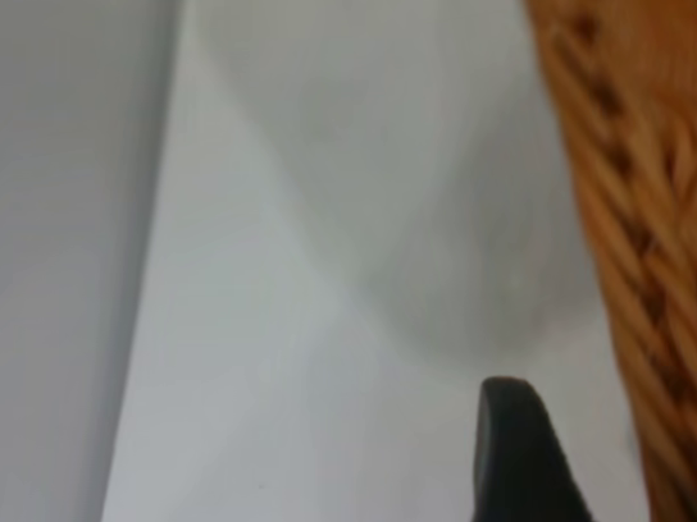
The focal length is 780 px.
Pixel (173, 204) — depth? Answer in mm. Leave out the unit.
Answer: 376
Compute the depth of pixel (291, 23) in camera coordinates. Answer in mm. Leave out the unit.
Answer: 349
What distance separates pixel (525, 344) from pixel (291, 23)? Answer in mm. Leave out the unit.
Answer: 181
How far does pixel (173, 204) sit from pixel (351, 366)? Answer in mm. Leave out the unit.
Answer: 133
